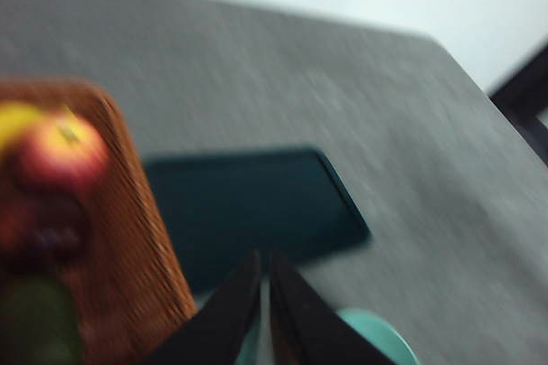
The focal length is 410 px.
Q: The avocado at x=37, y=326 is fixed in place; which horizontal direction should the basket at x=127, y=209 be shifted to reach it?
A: Left
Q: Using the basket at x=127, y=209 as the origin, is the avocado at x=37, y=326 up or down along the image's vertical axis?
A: Down
